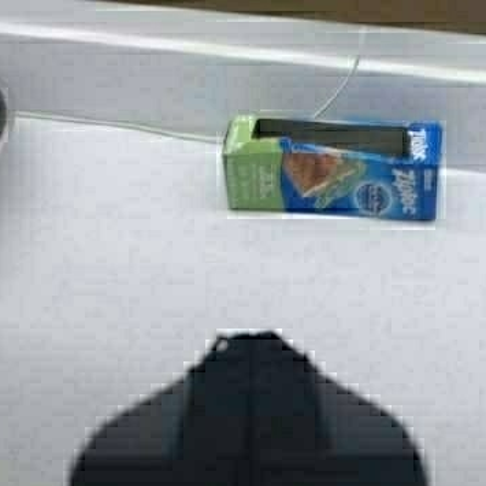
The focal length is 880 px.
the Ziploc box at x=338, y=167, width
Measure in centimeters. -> 7.2
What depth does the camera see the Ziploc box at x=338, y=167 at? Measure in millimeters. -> 681
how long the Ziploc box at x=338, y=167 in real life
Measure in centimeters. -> 16.6
